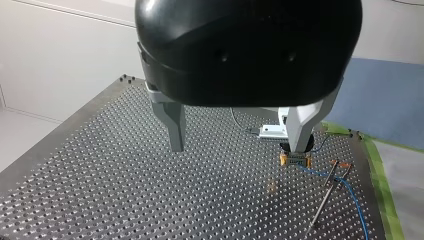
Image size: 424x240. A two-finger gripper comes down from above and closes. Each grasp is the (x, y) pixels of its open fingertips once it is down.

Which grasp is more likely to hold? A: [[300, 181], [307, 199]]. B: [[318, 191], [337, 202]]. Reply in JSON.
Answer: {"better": "B", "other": "misses"}

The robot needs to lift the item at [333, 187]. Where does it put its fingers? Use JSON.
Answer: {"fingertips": [[322, 191], [336, 200]]}

